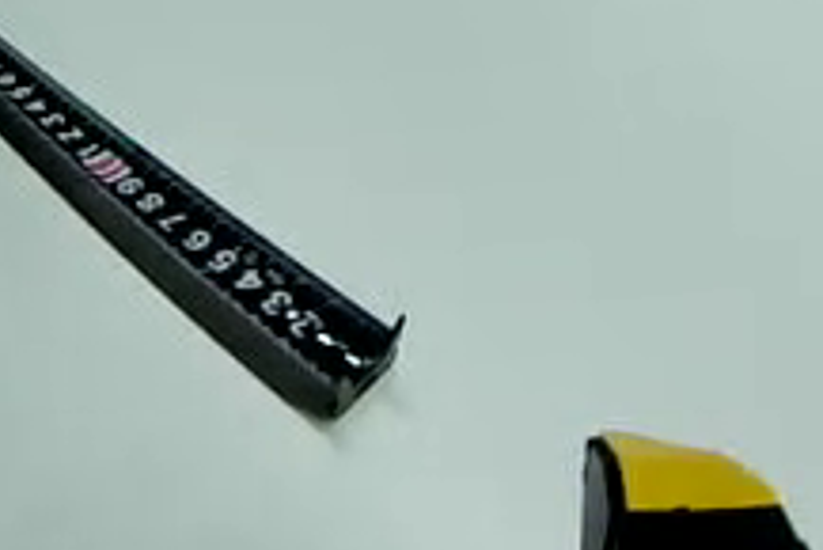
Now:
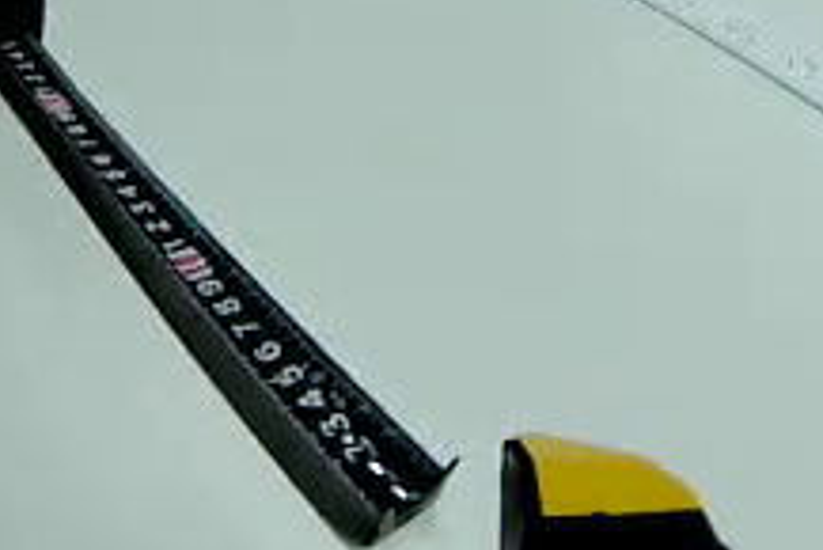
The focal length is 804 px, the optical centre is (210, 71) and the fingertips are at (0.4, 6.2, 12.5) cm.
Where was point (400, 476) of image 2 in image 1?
[350, 343]
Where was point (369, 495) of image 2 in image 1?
[322, 367]
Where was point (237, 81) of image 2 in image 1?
out of view
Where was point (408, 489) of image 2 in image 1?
[360, 356]
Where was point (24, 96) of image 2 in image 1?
out of view
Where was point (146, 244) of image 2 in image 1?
[61, 156]
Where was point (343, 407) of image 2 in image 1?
[282, 284]
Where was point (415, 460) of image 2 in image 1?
[363, 325]
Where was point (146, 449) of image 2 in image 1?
[93, 358]
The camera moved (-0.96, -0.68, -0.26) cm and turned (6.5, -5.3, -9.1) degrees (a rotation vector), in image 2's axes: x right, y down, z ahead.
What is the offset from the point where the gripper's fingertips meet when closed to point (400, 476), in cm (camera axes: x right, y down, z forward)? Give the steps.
Match in image 1: (350, 343)
Lens distortion: too large to triangulate
Estimated depth ≈ 17.7 cm
Right of the camera ≈ 4.7 cm
Down from the camera ≈ 10.0 cm
Offset = (right, down, depth) - fingertips = (4.7, 10.0, 17.7) - (0.4, 6.2, 12.5) = (4.3, 3.8, 5.2) cm
Between the fingers? no
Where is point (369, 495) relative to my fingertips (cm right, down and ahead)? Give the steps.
Match in image 1: (322, 367)
Lens distortion: too large to triangulate
Estimated depth ≈ 17.3 cm
Right of the camera ≈ 3.9 cm
Down from the camera ≈ 10.3 cm
Offset = (right, down, depth) - fingertips = (3.9, 10.3, 17.3) - (0.4, 6.2, 12.5) = (3.5, 4.1, 4.8) cm
Between the fingers? no
